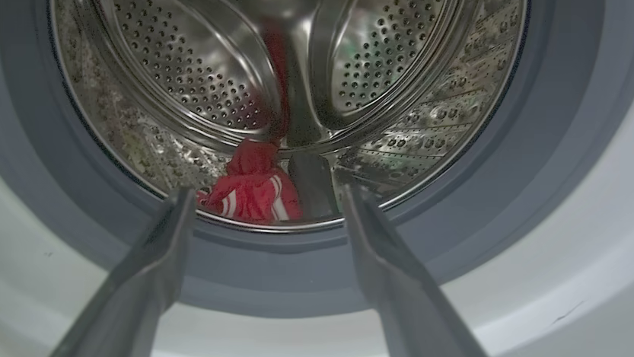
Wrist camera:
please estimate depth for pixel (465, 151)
approximately 30.1 cm

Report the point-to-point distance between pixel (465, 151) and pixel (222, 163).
approximately 38.5 cm

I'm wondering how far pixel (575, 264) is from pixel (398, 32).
approximately 39.9 cm

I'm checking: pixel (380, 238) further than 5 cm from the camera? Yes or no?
yes

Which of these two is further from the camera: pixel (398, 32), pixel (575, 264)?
pixel (398, 32)

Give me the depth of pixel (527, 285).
approximately 28.8 cm

